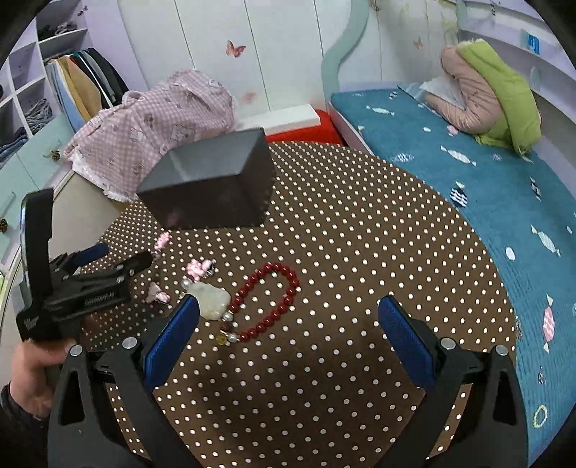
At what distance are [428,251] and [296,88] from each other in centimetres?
142.4

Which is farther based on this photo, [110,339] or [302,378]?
[110,339]

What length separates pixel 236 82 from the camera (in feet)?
3.75

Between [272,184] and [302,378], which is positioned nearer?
[302,378]

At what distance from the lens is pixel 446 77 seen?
765mm

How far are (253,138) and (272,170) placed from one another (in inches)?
2.10

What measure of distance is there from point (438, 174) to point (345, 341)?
0.74 metres

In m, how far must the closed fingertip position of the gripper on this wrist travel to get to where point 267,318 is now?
0.05

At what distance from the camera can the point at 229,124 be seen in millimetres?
1072

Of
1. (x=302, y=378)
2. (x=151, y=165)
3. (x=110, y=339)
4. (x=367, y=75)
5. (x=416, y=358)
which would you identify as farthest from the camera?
(x=367, y=75)

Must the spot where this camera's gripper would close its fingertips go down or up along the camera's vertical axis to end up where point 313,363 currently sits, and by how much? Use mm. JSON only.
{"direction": "down", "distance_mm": 55}

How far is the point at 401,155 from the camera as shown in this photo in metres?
0.71

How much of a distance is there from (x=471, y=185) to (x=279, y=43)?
1.26m

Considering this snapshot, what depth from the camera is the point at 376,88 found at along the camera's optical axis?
3.928 feet

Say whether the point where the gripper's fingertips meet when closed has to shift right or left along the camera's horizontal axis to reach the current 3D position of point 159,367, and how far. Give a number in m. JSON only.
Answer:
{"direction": "left", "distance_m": 0.049}

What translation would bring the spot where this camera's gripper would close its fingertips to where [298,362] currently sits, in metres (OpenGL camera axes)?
(0.007, -0.055, -0.012)

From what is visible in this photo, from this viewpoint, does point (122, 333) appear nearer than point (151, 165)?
Yes

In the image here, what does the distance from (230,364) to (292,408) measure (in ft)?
0.19

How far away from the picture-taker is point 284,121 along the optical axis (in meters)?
1.16

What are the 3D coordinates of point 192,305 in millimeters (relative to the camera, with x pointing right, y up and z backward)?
(-49, -36, -102)

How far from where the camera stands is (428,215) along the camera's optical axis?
0.20m

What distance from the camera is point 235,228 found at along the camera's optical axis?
0.778 ft

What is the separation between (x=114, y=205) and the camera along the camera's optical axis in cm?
88.6

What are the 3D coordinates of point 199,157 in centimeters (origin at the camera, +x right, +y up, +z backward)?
(-9.7, 8.5, -22.0)

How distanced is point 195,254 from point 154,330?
6.23 inches

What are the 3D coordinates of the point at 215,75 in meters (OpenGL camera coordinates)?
(-0.451, 1.000, -1.084)

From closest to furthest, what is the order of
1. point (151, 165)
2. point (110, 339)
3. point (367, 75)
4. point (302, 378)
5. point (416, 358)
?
1. point (416, 358)
2. point (302, 378)
3. point (110, 339)
4. point (151, 165)
5. point (367, 75)
